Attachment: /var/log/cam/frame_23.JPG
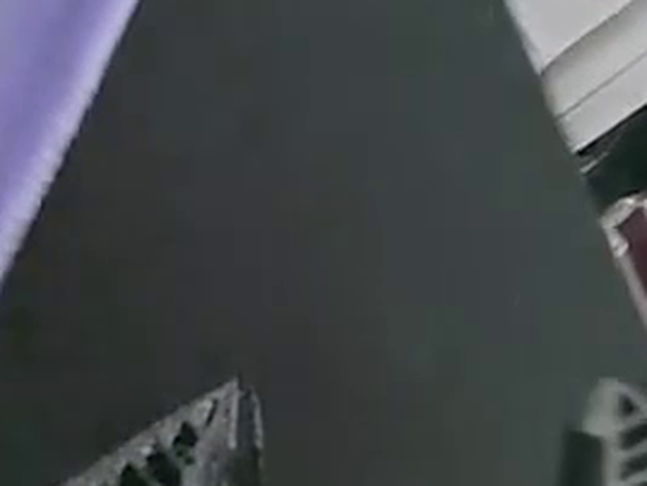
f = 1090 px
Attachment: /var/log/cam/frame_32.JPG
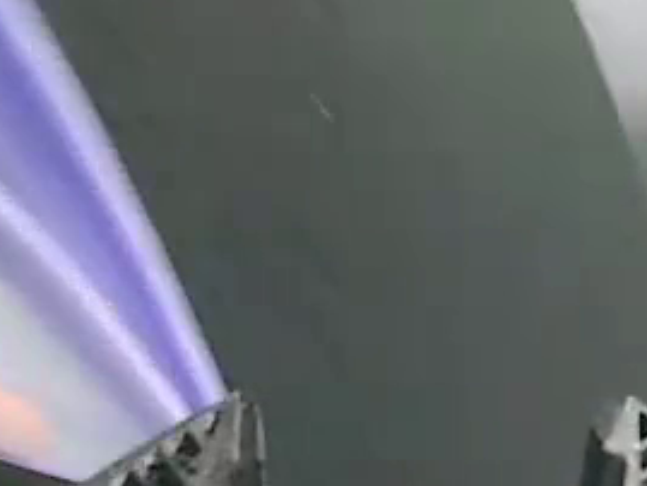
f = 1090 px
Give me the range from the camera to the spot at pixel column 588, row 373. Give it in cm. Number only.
48.3
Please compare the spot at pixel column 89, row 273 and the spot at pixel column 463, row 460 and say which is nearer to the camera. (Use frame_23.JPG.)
spot at pixel column 89, row 273
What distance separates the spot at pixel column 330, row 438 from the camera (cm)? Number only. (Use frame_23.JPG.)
38.1
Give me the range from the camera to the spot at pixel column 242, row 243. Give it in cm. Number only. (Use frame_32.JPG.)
38.4
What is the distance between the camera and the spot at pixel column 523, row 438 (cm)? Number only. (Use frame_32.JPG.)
43.8
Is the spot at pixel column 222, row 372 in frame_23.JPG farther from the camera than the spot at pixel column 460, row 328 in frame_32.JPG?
Nope.
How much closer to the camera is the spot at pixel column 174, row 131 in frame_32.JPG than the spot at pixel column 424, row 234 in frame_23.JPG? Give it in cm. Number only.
6.3
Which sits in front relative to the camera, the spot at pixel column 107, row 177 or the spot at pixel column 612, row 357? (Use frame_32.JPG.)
spot at pixel column 107, row 177
